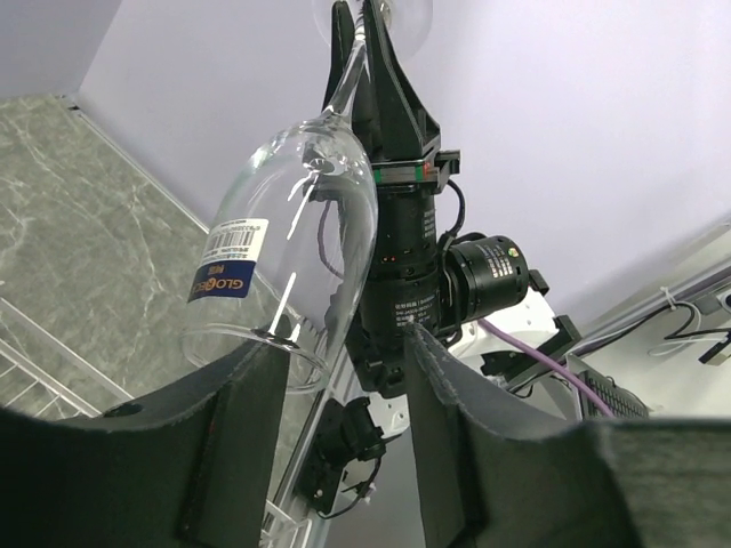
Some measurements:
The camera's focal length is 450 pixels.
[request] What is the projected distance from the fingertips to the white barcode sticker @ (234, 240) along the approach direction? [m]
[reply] about 0.017m
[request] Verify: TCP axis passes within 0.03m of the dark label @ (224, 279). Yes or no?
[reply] no
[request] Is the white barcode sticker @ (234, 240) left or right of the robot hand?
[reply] left
